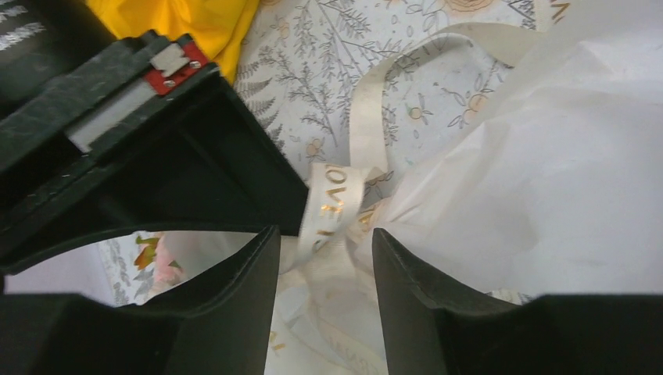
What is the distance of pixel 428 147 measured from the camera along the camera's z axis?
235 millimetres

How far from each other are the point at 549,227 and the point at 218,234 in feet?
0.73

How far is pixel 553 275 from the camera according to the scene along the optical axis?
9.6cm

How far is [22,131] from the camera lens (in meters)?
0.09

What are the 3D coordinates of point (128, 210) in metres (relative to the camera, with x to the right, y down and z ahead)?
(-0.076, 0.007, 0.125)

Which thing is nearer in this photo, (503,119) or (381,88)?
(503,119)

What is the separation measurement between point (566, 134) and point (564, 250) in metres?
0.05

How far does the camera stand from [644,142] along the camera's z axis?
11.3cm

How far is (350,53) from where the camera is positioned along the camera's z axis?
260 mm

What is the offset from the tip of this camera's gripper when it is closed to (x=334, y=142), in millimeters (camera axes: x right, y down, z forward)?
(3, -58, 126)

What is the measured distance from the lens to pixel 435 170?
0.583 feet

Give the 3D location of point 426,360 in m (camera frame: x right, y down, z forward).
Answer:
(0.019, 0.035, 0.068)

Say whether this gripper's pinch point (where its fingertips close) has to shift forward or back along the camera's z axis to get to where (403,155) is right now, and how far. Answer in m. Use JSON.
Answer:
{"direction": "forward", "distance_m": 0.096}

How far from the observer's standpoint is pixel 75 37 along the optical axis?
108 mm

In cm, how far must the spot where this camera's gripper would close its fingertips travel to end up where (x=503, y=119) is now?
9.3

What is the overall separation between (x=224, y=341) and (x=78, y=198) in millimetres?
80

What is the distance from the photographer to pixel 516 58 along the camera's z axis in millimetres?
196

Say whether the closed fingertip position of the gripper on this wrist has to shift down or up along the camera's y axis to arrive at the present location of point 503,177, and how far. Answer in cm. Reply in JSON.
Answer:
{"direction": "up", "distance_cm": 2.4}

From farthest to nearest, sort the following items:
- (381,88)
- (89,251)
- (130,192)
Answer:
(89,251), (381,88), (130,192)

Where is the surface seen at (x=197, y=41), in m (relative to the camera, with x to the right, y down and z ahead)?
(-0.127, -0.140, 0.312)

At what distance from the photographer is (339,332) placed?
0.18 metres

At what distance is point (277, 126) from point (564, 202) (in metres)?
0.24

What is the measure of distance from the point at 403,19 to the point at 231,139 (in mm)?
170

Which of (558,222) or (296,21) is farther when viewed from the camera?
(296,21)

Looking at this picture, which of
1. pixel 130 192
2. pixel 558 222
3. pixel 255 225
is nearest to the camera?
pixel 558 222

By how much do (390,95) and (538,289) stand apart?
0.18 metres

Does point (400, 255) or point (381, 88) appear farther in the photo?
point (381, 88)
